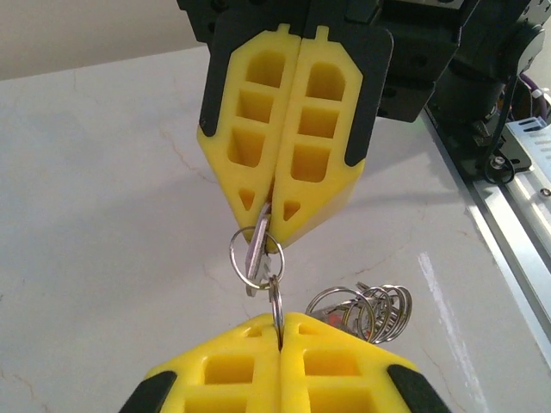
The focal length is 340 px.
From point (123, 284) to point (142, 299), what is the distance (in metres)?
0.028

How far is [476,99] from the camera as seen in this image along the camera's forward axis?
13.83 inches

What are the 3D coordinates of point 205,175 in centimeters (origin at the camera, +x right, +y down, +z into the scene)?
(-8.3, -3.5, 39.7)

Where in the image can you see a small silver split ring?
(276, 297)

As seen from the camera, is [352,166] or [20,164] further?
[20,164]

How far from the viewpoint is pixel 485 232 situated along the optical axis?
317mm

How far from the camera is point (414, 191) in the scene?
1.154ft

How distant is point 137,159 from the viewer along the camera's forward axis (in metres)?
0.426

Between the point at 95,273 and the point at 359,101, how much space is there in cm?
33.5

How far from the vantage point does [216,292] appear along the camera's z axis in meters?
0.315

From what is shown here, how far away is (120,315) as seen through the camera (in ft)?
1.028

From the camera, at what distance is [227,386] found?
0.192 ft

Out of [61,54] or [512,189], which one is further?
[61,54]

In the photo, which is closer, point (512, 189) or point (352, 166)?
point (352, 166)

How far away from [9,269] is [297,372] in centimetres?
41.1

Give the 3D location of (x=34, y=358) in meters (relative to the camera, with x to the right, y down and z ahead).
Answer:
(-0.215, 0.136, 0.299)

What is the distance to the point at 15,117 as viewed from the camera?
50.8 centimetres

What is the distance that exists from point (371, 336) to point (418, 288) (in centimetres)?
6.7
